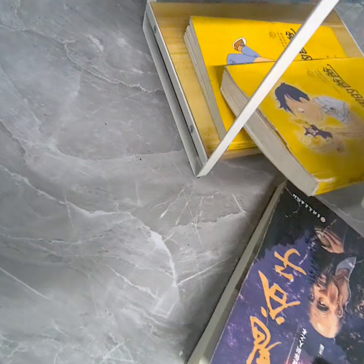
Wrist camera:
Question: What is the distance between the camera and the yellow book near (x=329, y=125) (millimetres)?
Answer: 300mm.

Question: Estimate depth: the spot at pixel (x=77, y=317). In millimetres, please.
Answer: 243mm.

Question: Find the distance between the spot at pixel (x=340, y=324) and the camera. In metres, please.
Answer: 0.302m.

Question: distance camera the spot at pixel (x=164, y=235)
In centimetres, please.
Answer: 29.8cm.

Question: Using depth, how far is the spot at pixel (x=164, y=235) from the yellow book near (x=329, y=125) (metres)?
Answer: 0.179m.

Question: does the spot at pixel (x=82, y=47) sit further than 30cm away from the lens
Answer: Yep.

